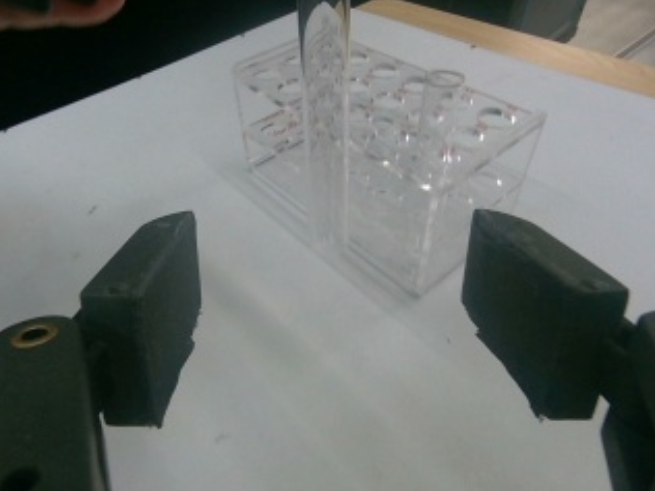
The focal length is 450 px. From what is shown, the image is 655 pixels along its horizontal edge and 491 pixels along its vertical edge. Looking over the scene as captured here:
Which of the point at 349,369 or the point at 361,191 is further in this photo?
the point at 361,191

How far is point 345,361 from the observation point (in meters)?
0.21

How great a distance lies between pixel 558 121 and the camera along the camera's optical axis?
1.125 feet

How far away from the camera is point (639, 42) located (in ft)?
6.49

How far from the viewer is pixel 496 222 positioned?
3.85 inches

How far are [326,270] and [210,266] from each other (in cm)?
6.6

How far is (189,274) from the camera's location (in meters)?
0.09

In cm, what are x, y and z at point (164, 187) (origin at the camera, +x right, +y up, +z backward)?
(-11.2, 4.0, -30.3)

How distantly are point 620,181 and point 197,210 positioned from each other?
269 mm

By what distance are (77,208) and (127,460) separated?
17.9 centimetres

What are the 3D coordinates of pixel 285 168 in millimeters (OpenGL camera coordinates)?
(-30, 53, -311)

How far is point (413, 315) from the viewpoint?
228mm

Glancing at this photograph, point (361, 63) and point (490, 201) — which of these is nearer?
point (490, 201)

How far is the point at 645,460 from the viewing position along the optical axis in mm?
65

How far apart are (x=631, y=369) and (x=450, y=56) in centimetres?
40.5

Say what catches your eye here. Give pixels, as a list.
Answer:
- clear acrylic rack (399,175)

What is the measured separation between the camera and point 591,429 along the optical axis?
0.619 feet

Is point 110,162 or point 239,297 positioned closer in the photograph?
point 239,297
